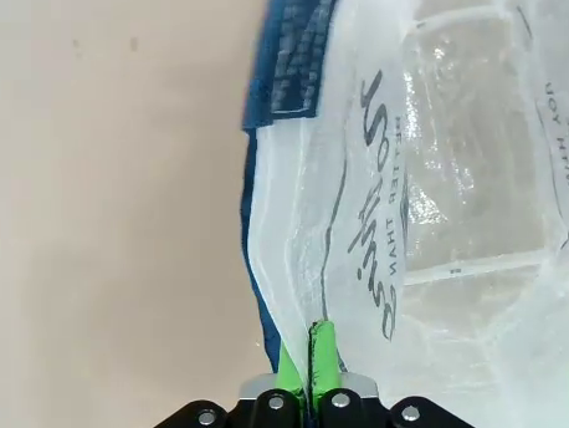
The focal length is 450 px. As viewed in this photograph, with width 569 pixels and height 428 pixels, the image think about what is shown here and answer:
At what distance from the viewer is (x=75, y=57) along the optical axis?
1.164ft

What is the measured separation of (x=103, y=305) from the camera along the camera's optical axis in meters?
0.41

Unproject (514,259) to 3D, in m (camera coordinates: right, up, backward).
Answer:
(0.203, -0.038, -0.361)

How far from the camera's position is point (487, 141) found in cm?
35.1

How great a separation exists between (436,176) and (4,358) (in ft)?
1.59

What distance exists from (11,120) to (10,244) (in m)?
0.12

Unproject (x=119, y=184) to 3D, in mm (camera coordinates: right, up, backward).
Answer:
(-146, 27, -381)

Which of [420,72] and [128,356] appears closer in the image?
[420,72]

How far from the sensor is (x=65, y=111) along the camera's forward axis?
14.39 inches

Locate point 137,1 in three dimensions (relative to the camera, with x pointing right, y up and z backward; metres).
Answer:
(-0.128, 0.182, -0.346)

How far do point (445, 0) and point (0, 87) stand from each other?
1.329 ft

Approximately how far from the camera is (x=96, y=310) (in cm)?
40.7

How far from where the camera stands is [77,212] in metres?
0.39

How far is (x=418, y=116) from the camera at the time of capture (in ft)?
1.17

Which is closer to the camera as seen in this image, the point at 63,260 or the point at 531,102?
the point at 531,102

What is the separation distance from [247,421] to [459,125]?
316 millimetres

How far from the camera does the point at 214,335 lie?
41.4 centimetres

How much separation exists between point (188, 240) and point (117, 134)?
11.2 centimetres

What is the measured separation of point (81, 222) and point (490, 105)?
14.70 inches

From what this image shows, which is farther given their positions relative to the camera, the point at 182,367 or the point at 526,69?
the point at 182,367

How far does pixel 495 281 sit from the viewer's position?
0.37 meters
